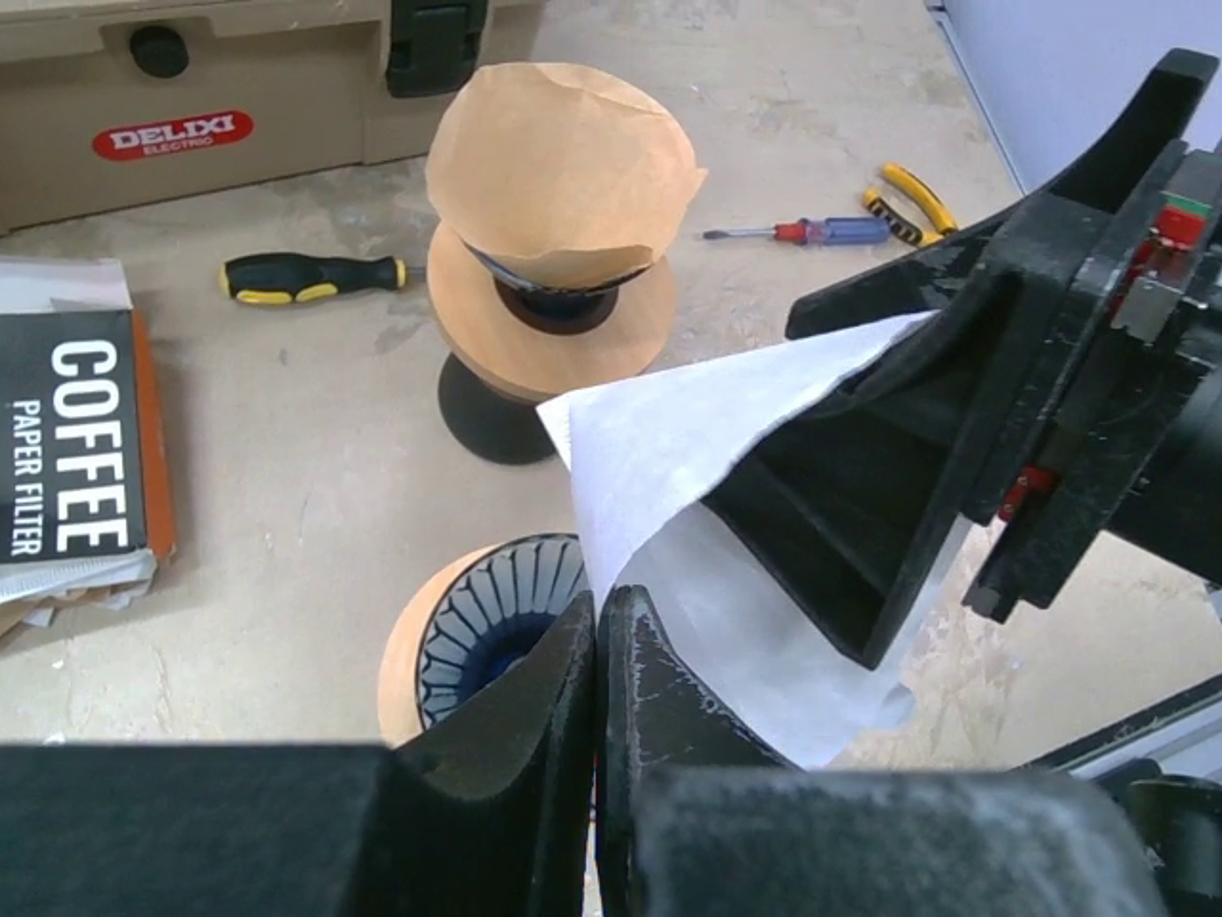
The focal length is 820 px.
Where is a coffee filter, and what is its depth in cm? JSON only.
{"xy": [564, 176], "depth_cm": 37.0}
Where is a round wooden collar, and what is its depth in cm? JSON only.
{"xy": [535, 363], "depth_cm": 37.3}
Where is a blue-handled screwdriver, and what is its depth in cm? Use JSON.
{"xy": [839, 230], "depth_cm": 63.4}
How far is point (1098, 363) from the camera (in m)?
0.133
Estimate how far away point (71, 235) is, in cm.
46.7
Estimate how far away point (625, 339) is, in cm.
39.2
